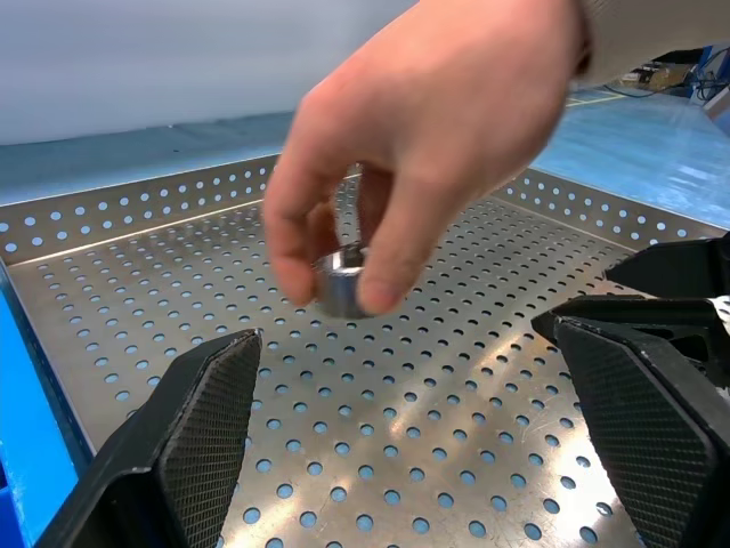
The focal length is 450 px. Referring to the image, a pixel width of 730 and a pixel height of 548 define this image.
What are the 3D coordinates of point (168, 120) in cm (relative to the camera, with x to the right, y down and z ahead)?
(-23.8, -18.9, 53.9)

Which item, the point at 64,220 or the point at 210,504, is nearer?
the point at 210,504

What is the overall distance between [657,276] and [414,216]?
0.548 feet

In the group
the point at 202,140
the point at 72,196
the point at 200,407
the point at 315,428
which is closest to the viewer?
the point at 200,407

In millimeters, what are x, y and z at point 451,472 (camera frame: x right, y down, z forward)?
(37, 84, 191)

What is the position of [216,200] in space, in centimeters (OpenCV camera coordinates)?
(-12.2, -6.3, 36.9)

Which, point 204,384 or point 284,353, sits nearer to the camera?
point 204,384

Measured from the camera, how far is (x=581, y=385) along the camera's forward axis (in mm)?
96

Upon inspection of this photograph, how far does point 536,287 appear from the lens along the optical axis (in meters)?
0.317

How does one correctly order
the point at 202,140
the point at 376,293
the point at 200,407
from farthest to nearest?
the point at 202,140 → the point at 376,293 → the point at 200,407

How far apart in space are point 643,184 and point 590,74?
1.460 ft

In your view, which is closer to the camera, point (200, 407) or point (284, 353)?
point (200, 407)

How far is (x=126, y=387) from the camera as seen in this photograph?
21.5cm

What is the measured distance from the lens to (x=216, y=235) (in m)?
0.342

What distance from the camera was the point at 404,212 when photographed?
0.137 meters

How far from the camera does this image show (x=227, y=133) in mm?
538

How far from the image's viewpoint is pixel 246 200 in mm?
389

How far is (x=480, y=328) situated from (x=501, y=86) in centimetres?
17.5

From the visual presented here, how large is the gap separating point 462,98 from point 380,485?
15.0cm

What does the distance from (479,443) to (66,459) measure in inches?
6.27

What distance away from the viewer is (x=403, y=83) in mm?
124

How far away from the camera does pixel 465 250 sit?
35.8cm

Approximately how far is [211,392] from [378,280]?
8.1cm
